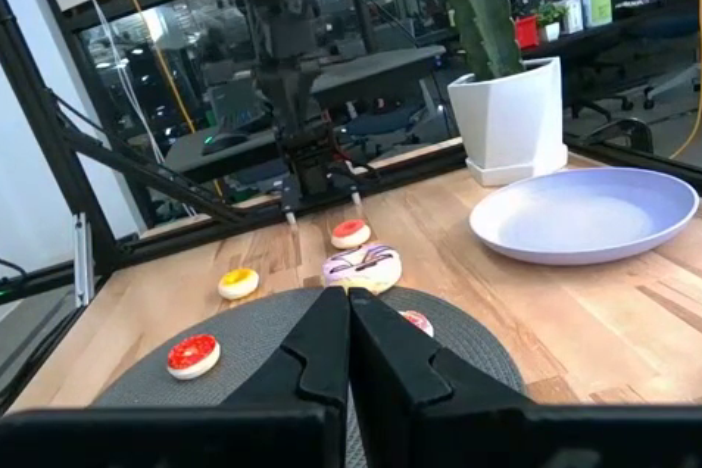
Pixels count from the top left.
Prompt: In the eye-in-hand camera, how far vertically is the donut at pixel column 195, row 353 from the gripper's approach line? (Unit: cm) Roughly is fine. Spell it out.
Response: Down by twenty-one centimetres

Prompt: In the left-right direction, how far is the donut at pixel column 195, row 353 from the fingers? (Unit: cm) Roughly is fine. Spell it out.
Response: Left by eleven centimetres

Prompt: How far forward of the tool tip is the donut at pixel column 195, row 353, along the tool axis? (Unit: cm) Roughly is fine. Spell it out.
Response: Twenty-seven centimetres

